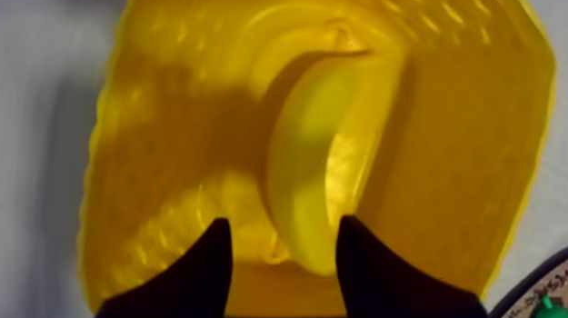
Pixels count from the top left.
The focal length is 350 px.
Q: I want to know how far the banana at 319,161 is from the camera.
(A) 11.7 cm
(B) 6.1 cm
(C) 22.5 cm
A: (C)
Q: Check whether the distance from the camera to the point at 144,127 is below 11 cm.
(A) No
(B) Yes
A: (A)
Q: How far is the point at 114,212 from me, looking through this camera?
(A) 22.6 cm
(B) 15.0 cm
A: (B)
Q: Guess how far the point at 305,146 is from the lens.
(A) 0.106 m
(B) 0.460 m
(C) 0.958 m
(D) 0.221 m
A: (D)
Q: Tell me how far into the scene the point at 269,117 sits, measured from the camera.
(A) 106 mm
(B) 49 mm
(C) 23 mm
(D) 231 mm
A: (D)
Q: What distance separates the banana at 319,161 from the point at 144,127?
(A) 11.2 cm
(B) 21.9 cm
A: (A)
